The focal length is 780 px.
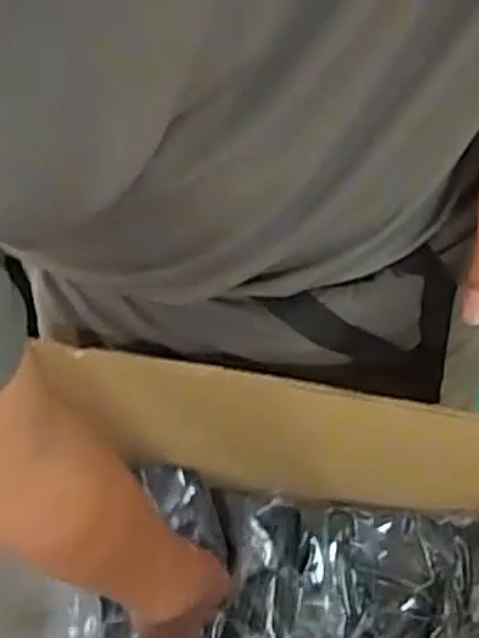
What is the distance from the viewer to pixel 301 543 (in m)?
0.74

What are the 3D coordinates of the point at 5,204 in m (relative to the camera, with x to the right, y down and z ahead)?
(-0.078, -0.038, 0.290)

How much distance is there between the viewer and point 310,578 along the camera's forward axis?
0.70 metres

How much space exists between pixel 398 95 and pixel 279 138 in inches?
2.12

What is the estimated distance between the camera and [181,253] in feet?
1.30

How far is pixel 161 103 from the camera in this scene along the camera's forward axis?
26.5 cm

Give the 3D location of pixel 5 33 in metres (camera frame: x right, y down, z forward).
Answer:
(-0.060, -0.075, 0.231)

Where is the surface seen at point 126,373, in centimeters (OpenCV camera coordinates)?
(-7.9, 4.1, 58.7)

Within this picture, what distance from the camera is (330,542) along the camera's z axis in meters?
0.71

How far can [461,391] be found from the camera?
688 millimetres

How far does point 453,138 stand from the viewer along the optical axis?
379mm

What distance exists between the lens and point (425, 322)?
22.75 inches

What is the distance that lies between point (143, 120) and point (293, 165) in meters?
0.10

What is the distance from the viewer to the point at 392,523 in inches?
28.05
